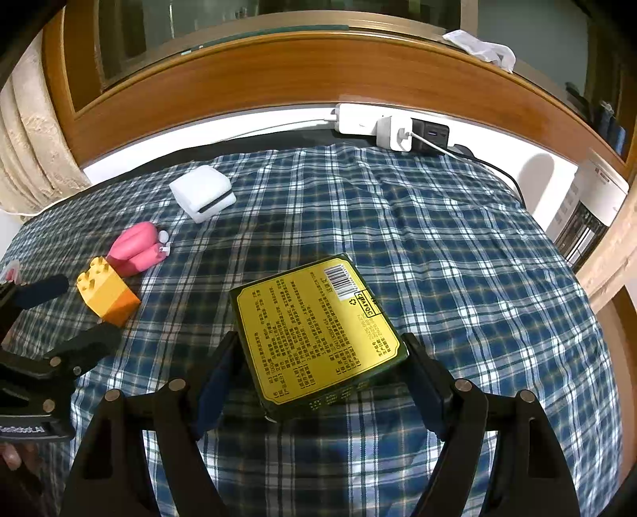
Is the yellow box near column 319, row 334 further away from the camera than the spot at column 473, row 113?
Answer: nope
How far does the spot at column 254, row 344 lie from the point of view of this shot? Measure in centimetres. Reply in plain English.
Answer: The camera is separated from the spot at column 254, row 344 by 9.8 cm.
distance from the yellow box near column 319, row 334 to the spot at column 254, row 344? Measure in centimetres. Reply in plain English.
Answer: The yellow box near column 319, row 334 and the spot at column 254, row 344 sit about 2.7 cm from each other.
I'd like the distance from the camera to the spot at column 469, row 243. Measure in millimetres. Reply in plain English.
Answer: The camera is separated from the spot at column 469, row 243 by 175 mm.
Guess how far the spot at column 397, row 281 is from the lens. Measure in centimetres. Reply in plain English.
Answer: The spot at column 397, row 281 is at a depth of 15.3 cm.
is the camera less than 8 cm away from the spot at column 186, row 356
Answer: nope
